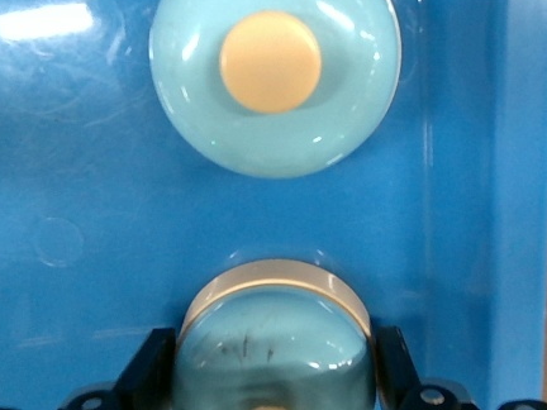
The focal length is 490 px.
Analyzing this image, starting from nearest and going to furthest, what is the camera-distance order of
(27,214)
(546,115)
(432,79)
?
(546,115)
(432,79)
(27,214)

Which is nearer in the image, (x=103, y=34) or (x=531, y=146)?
(x=531, y=146)

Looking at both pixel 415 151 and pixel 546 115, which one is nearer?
pixel 546 115

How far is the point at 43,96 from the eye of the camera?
14.2 cm

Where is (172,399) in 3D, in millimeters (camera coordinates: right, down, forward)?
(-28, 54, 143)

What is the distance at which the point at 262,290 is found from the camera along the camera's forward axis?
14.1cm

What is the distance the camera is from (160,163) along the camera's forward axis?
0.147 meters

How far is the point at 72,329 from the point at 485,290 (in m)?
0.128

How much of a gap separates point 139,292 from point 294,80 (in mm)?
96

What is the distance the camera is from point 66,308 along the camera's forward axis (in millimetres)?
164

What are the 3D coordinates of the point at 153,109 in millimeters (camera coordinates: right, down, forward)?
(-34, -28, 142)

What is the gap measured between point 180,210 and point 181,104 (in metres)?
0.049

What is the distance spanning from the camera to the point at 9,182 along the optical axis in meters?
0.151

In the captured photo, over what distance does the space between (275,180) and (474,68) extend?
0.208 ft

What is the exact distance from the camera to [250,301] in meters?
0.138

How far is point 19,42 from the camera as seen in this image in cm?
13.8

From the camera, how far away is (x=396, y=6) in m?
0.128

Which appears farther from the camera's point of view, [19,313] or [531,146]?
[19,313]

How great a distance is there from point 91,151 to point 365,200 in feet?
0.269

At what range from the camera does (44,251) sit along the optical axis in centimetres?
15.8

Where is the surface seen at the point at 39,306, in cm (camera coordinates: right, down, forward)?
(-7.4, 3.2, 16.4)

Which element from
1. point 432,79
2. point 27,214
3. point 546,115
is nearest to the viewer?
point 546,115
